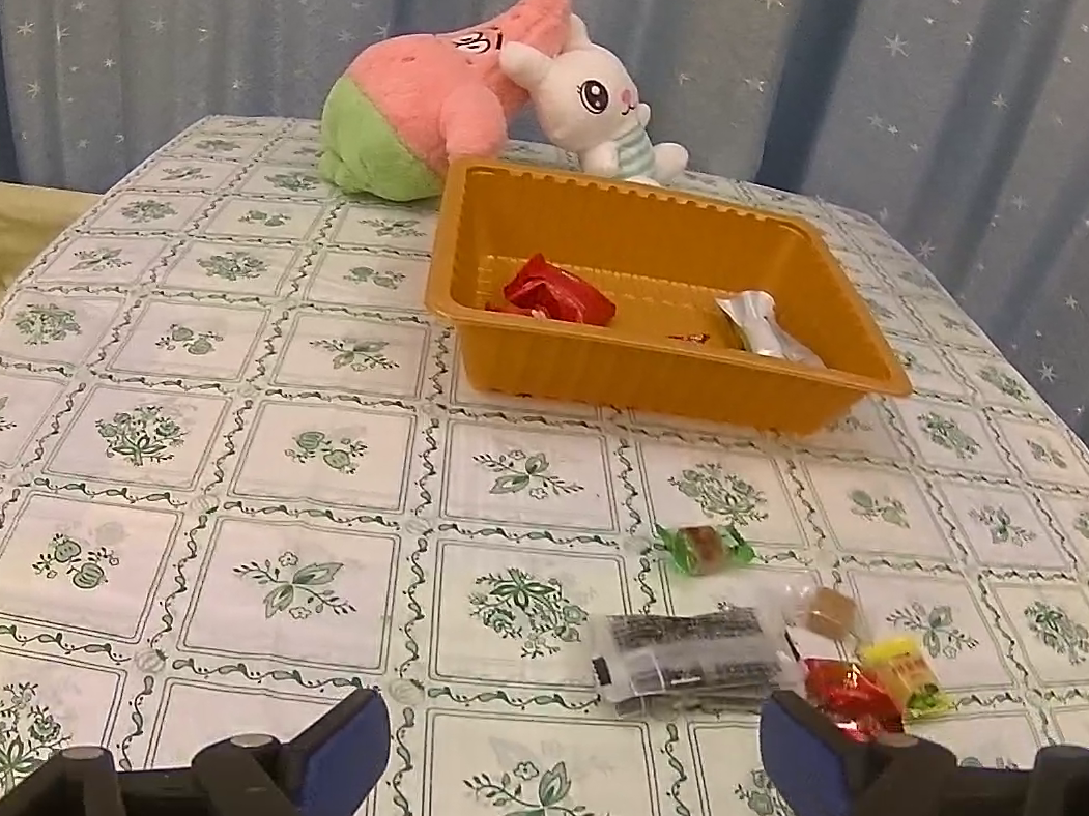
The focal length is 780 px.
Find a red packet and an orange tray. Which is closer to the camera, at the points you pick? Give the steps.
Red packet: at (555, 290), depth: about 46.0 cm
Orange tray: at (639, 211), depth: about 52.3 cm
Comparison: 46.0 < 52.3
Closer to the camera: red packet
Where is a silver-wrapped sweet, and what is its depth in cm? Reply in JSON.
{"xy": [757, 321], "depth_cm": 49.8}
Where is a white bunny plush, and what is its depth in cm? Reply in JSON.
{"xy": [598, 103], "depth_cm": 56.9}
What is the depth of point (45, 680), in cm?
24.3
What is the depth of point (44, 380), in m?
0.355
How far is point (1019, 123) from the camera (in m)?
0.784
